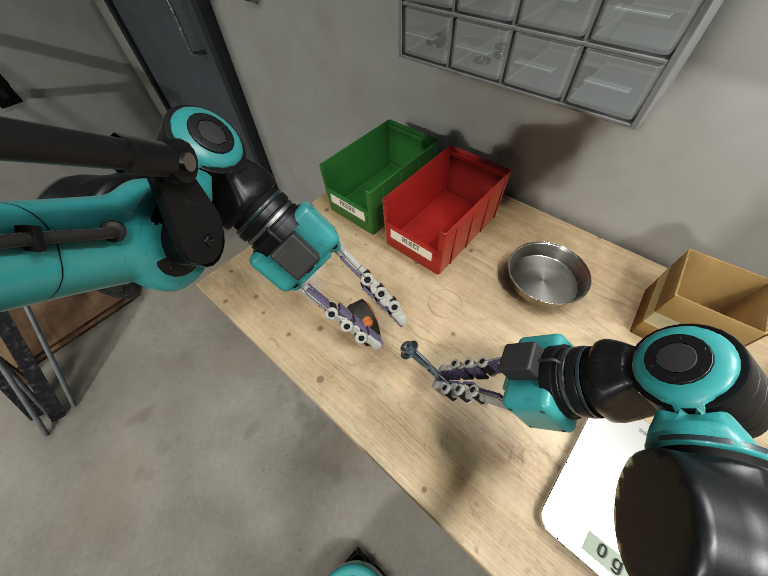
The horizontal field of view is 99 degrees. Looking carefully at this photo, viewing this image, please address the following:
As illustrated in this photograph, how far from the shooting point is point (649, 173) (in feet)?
1.934

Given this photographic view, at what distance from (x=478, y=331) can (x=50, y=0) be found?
262.0cm

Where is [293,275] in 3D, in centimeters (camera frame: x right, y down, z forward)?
(-8.7, -1.2, 31.6)

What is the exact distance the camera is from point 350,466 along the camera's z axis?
1.287 meters

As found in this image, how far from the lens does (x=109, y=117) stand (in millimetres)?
2069

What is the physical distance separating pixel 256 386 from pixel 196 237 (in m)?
1.413

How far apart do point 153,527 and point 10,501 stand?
0.598 metres

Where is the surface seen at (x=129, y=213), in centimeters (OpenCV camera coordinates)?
(-15.9, -4.7, 20.6)

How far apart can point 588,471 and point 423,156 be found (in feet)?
2.096

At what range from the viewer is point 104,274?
19.5cm

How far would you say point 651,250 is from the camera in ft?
2.207

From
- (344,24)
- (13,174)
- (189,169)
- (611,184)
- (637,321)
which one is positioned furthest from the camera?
(13,174)

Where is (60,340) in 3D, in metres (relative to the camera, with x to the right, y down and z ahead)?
(-1.596, 0.259, 1.629)

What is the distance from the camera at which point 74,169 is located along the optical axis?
2073 mm

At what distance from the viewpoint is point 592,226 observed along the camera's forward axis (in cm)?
72.3

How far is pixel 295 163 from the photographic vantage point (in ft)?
4.720

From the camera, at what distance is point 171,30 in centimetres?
135.2

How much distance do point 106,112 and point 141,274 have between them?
263.3cm

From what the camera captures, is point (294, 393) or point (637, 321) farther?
point (294, 393)

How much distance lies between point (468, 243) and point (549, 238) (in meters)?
0.181

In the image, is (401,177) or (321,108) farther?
(321,108)

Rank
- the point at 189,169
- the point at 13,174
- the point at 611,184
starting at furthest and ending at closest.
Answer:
1. the point at 13,174
2. the point at 611,184
3. the point at 189,169

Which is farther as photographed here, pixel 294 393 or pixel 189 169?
pixel 294 393
